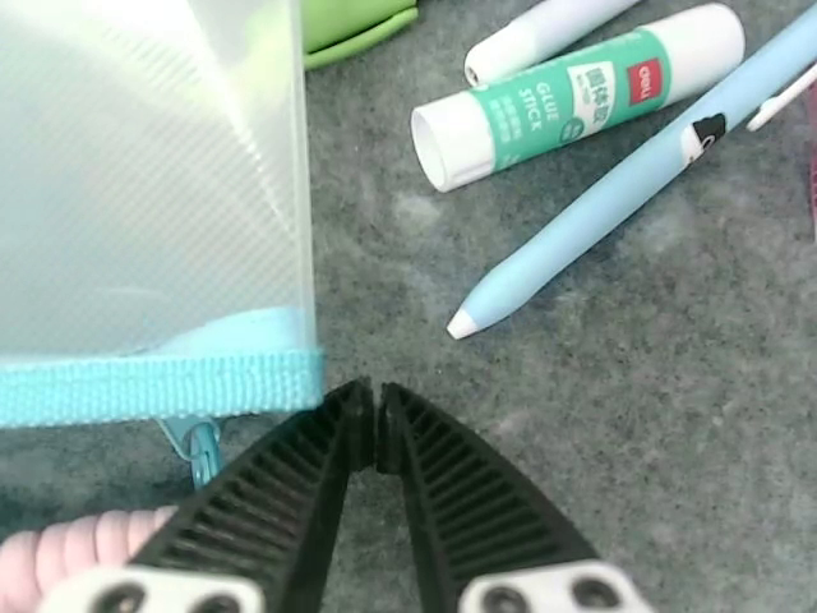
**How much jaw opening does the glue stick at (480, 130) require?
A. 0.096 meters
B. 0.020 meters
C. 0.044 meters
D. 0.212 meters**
B

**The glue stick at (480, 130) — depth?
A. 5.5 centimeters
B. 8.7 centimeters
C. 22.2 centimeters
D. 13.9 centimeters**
D

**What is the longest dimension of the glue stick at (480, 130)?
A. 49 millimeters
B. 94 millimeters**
B

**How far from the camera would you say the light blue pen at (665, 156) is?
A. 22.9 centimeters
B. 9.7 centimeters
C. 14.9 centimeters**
C

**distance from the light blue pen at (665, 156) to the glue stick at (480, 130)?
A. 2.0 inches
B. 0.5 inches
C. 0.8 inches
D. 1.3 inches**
A

